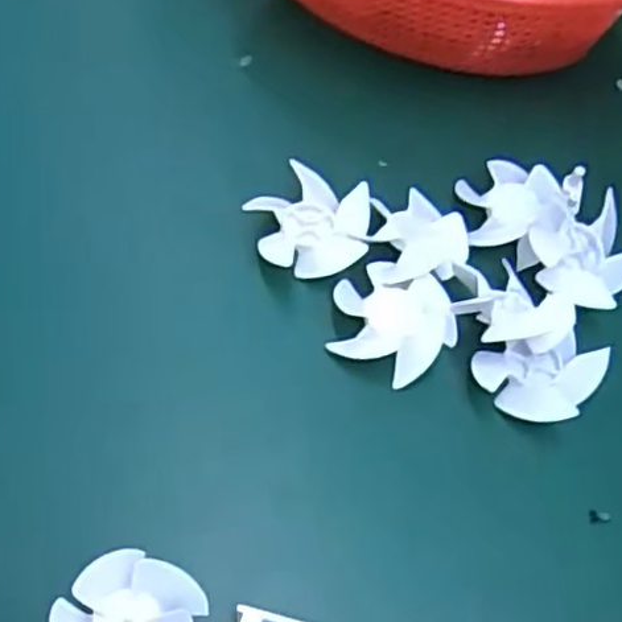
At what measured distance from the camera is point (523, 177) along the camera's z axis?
1.008 ft

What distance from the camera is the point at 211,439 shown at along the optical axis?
0.944ft

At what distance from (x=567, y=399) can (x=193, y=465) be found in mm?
124

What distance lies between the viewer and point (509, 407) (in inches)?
10.75

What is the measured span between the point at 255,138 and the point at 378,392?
0.367ft

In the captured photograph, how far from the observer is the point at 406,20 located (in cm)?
32.0

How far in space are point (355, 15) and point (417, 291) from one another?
0.388 feet

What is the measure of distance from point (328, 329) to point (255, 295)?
0.028m

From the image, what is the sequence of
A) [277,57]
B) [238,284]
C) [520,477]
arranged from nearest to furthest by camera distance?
[520,477] < [238,284] < [277,57]

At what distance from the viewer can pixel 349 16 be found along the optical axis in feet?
1.094

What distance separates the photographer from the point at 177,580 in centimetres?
23.0

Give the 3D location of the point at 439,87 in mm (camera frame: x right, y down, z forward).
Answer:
(49, -85, 336)

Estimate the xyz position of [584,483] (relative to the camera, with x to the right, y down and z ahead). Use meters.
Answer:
(0.084, 0.054, 0.264)

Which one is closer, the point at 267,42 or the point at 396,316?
the point at 396,316

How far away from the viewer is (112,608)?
0.734ft

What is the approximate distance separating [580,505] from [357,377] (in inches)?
3.11

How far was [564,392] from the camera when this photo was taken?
0.894 ft

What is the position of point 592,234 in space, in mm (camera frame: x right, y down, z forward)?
(96, -26, 297)

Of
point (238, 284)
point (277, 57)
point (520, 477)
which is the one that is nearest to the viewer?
point (520, 477)

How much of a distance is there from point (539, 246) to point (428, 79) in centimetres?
8.5

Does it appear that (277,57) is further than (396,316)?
Yes

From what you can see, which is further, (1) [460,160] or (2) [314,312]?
(1) [460,160]

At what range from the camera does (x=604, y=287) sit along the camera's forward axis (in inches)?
11.31
